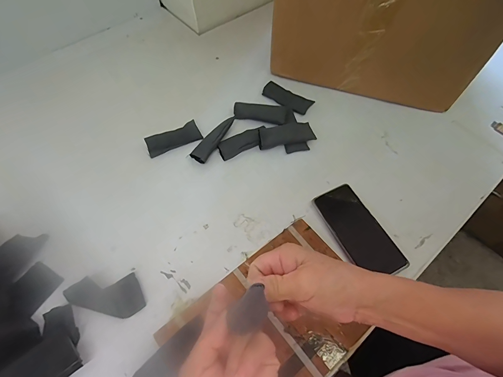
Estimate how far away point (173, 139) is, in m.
0.546
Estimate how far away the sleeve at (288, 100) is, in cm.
62.1
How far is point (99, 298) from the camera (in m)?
0.409
